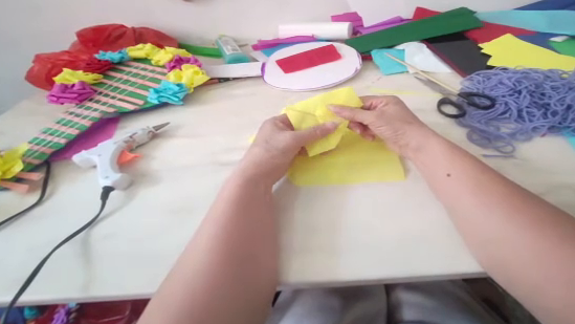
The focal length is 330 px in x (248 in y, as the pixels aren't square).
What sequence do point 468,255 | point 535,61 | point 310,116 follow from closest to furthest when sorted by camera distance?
1. point 468,255
2. point 310,116
3. point 535,61

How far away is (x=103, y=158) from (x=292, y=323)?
1.139ft

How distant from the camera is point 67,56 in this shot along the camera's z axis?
2.113 feet

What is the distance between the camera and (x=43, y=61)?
64.5 cm

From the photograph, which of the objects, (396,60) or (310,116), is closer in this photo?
(310,116)

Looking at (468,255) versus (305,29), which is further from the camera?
(305,29)

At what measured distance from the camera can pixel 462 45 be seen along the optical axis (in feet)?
1.700

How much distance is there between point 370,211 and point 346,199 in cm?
3.0

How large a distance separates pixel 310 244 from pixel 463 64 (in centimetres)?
43.9

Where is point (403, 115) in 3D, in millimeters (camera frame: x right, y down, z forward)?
(121, -63, 326)

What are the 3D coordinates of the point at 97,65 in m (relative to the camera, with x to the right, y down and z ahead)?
(-0.338, -0.230, 0.583)

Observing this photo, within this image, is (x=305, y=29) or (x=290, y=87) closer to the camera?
(x=290, y=87)

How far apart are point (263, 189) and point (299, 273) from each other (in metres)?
0.096

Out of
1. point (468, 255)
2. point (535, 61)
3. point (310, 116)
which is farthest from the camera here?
point (535, 61)

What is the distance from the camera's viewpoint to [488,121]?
1.275ft

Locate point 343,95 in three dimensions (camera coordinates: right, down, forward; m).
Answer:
(0.063, -0.097, 0.350)

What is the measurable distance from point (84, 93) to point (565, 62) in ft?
2.507

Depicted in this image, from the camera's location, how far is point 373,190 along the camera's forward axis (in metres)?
0.354

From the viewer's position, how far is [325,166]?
391mm

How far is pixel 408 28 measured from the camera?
22.11 inches

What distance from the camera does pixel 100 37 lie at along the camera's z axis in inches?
25.80

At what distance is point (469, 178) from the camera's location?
276 mm

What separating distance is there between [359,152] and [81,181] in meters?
0.348
